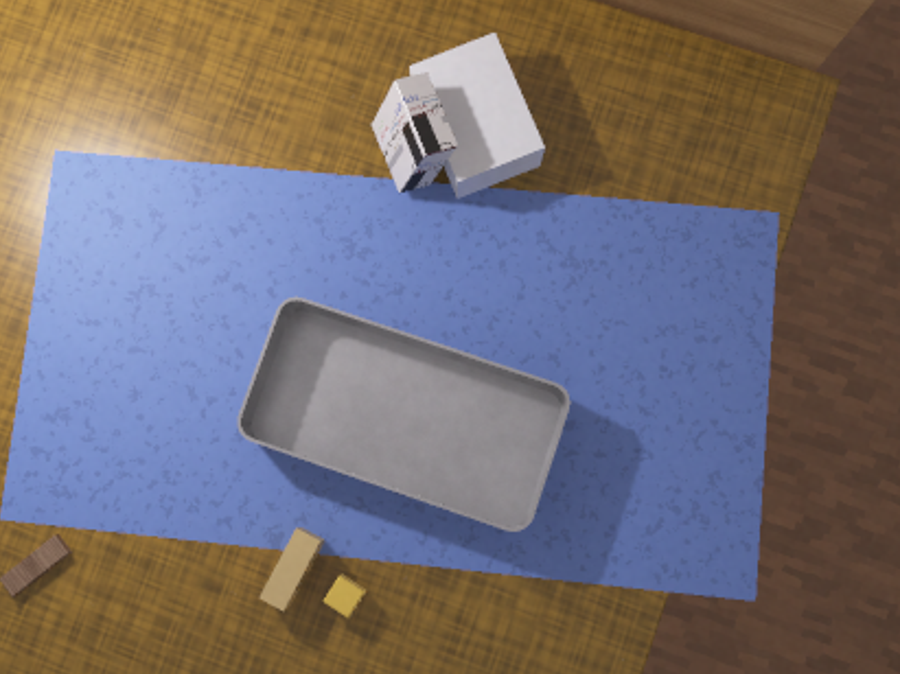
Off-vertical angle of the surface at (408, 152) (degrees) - 20 deg
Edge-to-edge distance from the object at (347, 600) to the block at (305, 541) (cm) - 2.4 cm
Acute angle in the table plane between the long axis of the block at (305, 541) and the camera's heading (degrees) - 28 deg
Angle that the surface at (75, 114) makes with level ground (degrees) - 0 deg
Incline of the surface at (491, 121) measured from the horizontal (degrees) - 0 deg
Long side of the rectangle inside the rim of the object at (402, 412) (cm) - 25.2 cm
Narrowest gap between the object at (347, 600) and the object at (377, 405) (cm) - 8.1 cm
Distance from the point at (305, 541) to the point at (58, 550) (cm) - 21.9 cm
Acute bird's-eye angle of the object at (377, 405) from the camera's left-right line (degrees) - 19 deg
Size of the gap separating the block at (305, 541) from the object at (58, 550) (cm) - 17.4 cm
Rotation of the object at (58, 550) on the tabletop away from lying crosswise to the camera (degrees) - 39 deg
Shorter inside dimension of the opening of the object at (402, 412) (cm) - 12.2 cm
